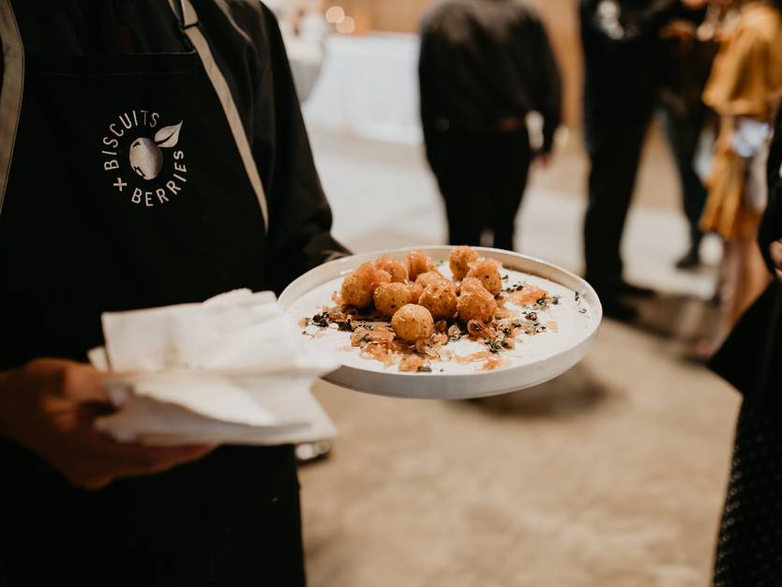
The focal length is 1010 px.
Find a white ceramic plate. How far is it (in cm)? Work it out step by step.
Pixel: (457, 375)
Edges: (279, 305), (594, 333)
Apparent size = sqrt((594 - 279)**2 + (333 - 305)**2) = 316 px
Real size ~ 27.5 cm
Depth = focal length * real size / apparent size = 1010 * 27.5 / 316 = 87.9 cm
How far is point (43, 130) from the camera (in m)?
0.816
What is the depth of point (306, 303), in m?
0.926
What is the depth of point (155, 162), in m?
0.849
